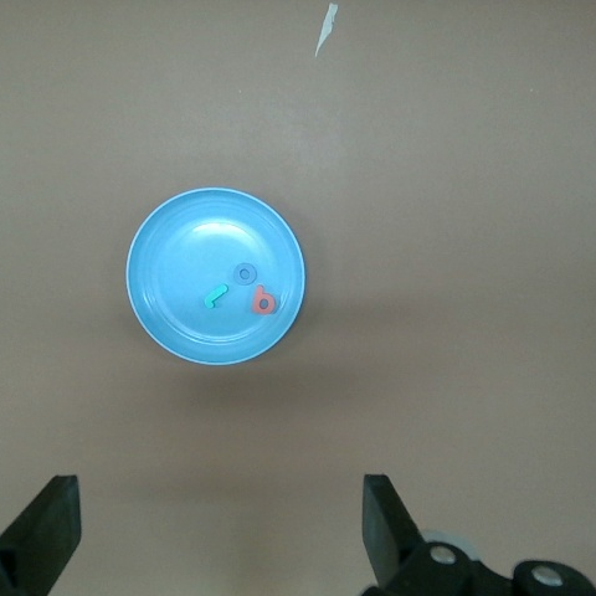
Does the blue plate near x=215, y=272 lie on the left-hand or right-hand side of the gripper? Use a full sentence.
From the hand's current position, the blue plate near x=215, y=272 is to the left.

Based on the hand-eye camera, up or down to aim at the blue plate near x=215, y=272? Use a full sentence.
To be aimed dead at the blue plate near x=215, y=272, I should move in my camera view up.

How far forward of the tool tip is the blue plate near x=215, y=272, along the tool axis in mm? Use a full sentence.
Ignoring sideways offset, the blue plate near x=215, y=272 is ahead of the fingertips along the gripper's axis by 391 mm.

